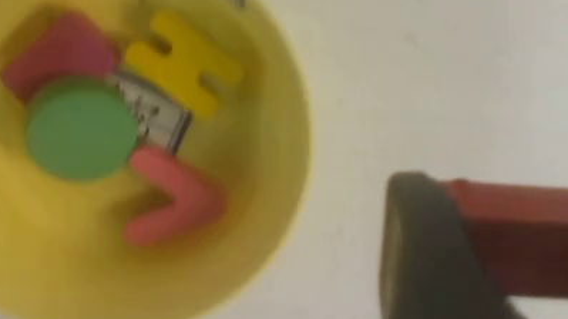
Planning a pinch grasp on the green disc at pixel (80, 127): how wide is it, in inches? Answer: 1.3
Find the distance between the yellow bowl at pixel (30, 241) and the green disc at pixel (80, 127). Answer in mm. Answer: 41
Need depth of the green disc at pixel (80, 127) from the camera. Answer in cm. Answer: 25.9
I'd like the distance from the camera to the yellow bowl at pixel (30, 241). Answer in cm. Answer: 26.8
